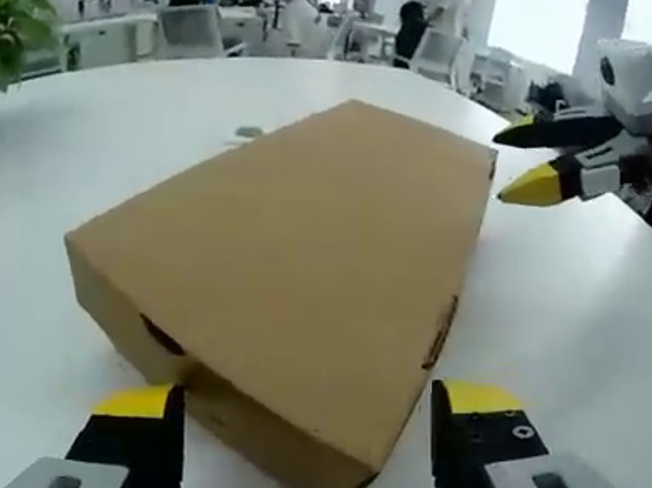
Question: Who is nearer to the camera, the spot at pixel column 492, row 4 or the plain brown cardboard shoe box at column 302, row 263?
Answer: the plain brown cardboard shoe box at column 302, row 263

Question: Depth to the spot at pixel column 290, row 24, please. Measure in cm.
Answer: 226.1 cm

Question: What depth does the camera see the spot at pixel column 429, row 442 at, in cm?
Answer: 17.3 cm

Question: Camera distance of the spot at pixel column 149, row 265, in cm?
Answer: 11.5 cm

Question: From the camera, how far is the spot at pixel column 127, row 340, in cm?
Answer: 12.3 cm

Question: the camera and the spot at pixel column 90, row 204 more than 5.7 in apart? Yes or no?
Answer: yes

